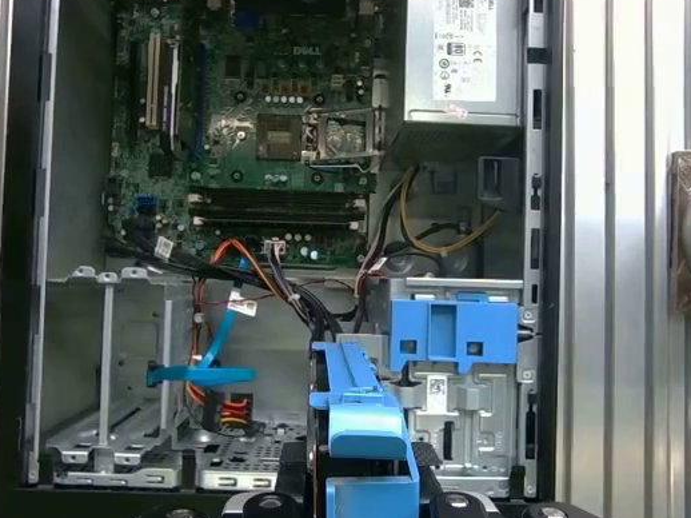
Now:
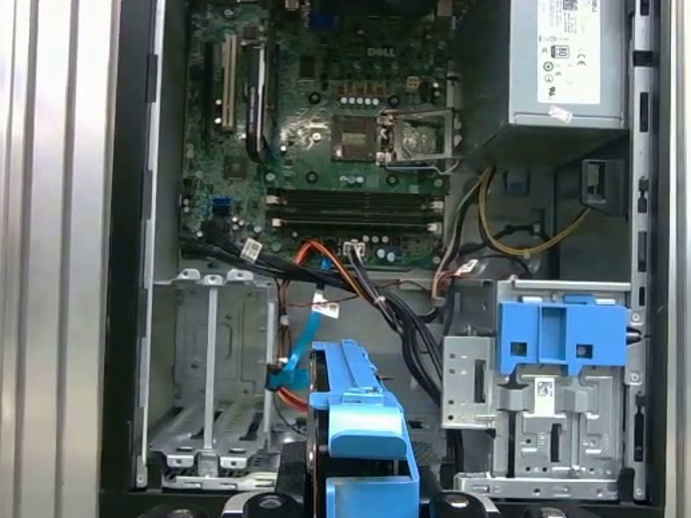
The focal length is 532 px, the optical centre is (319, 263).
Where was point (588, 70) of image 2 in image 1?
[484, 67]
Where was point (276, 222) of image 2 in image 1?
[197, 220]
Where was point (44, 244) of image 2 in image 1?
out of view
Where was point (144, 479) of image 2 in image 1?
[36, 475]
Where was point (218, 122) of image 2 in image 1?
[142, 121]
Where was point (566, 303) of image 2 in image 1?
[458, 301]
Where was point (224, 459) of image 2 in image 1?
[118, 456]
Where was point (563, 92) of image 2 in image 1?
[459, 89]
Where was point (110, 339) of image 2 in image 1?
[1, 336]
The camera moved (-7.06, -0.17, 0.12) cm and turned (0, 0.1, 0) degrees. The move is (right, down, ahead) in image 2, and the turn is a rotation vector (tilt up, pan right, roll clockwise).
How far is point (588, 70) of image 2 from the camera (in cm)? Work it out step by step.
Match in image 1: (484, 67)
Lens distortion: small
Corrected for the turn = (484, 67) rotated by (0, -0.1, 0) degrees = (483, 67)
Disparity in x = 483 - 588 = -105 px
Pixels from centre = 483 - 319 = 164 px
Depth = (focal length * move right - pixels from centre * move ahead) / disparity = (532 * (-7.06) - 164 * 0.12) / (-105) = (-3755.92 - 19.68) / (-105) = -3775.6 / (-105) = 36.0 cm
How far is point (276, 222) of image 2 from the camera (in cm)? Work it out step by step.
Match in image 1: (197, 220)
Lens distortion: small
Corrected for the turn = (197, 220) rotated by (0, -0.1, 0) degrees = (196, 220)
Disparity in x = 196 - 276 = -80 px
Pixels from centre = 196 - 319 = -123 px
Depth = (focal length * move right - pixels from centre * move ahead) / disparity = (532 * (-7.06) - (-123) * 0.12) / (-80) = (-3755.92 - (-14.76)) / (-80) = -3741.16 / (-80) = 46.8 cm
